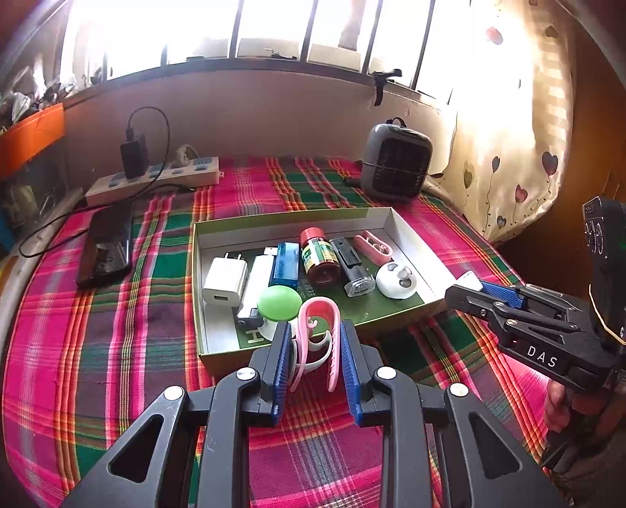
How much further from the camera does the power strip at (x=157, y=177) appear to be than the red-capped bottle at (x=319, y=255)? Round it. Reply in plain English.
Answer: 9 cm, approximately.
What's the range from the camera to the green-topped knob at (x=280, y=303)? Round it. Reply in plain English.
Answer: Looks like 17 cm.
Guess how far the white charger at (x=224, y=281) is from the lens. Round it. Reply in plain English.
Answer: 19 cm.
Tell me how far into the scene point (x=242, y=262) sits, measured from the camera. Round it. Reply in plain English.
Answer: The depth is 21 cm.
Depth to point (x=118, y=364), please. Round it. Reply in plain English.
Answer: About 14 cm.
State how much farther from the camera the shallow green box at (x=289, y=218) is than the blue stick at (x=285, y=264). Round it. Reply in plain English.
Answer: 4 cm, approximately.
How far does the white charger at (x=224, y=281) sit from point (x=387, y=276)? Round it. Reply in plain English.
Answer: About 16 cm, straight-line.
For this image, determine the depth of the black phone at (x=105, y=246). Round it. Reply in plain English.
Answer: I'd say 21 cm.
